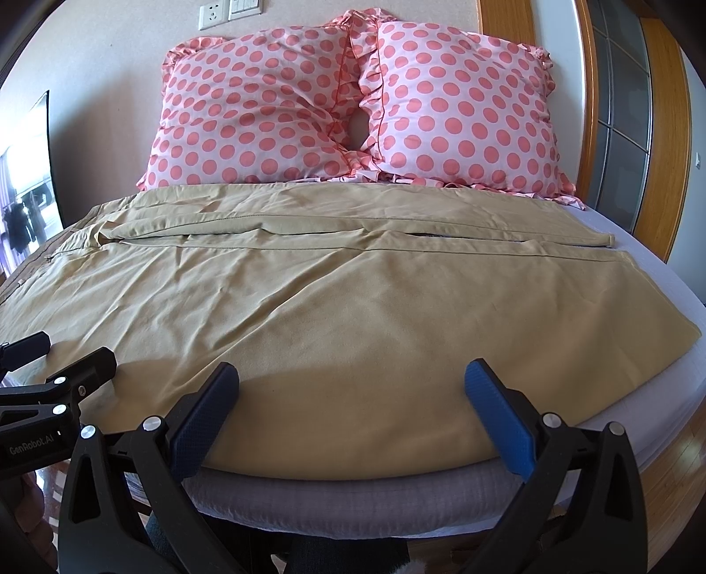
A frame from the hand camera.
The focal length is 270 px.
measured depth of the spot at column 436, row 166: 39.3 cm
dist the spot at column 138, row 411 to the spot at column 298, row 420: 8.2 cm
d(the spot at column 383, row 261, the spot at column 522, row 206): 28.3 cm
